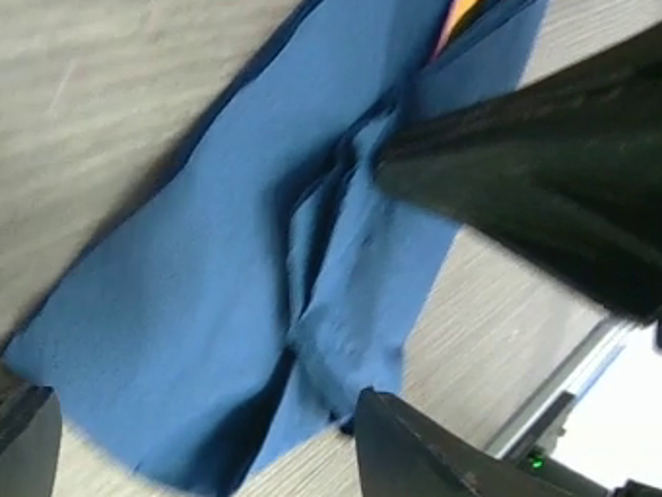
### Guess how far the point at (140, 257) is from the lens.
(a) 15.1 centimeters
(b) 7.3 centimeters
(a) 15.1 centimeters

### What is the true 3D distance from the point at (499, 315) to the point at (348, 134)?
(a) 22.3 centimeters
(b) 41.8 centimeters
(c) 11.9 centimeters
(a) 22.3 centimeters

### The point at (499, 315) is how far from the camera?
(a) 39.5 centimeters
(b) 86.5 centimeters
(a) 39.5 centimeters

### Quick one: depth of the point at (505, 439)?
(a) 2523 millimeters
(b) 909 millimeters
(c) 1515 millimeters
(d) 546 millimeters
(d) 546 millimeters

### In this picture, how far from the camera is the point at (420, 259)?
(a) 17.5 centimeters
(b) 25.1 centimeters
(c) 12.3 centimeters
(b) 25.1 centimeters

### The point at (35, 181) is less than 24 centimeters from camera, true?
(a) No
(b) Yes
(b) Yes

